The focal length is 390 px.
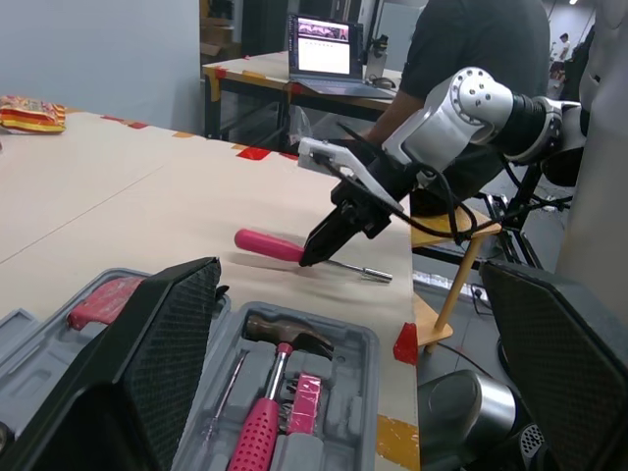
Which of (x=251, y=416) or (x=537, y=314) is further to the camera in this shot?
(x=251, y=416)

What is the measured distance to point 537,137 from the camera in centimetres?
37.7

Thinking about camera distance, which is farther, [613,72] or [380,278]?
[380,278]

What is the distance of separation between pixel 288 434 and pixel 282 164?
51.0 centimetres

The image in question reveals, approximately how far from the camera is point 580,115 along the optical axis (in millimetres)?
352

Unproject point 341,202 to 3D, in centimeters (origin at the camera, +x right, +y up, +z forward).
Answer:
(2.4, 3.2, 37.2)

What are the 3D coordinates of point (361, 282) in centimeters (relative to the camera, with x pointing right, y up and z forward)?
(4.8, -5.0, 41.9)

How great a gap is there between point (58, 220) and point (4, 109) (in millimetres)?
314

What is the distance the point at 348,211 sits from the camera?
1.199ft

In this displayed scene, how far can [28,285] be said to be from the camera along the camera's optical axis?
34.1cm

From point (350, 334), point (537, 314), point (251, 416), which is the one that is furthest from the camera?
point (350, 334)

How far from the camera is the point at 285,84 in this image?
1.400 m

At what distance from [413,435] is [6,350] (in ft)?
0.939

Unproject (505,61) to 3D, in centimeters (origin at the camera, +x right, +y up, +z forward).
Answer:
(41.6, 38.5, 84.9)

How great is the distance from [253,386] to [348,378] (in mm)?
72

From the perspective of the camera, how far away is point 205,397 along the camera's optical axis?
10.00 inches

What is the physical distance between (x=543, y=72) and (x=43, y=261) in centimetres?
106.7

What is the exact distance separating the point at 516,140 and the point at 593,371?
371 mm

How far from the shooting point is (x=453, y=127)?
35.5 cm

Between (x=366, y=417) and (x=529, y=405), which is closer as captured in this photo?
(x=529, y=405)

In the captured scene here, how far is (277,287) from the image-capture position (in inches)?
15.24

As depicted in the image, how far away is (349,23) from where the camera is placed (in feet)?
4.877

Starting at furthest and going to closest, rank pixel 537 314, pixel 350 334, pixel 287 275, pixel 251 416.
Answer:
1. pixel 287 275
2. pixel 350 334
3. pixel 251 416
4. pixel 537 314
